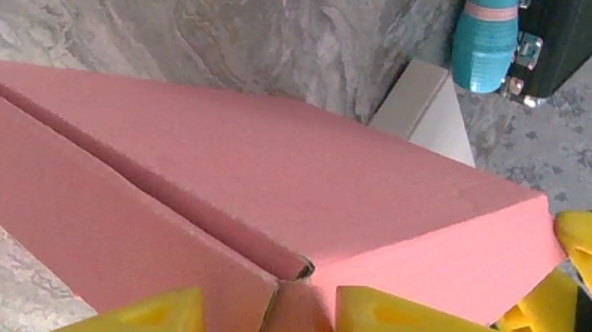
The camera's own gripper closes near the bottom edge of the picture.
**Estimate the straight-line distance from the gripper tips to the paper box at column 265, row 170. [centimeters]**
The fingertips are 6 cm from the paper box at column 265, row 170.

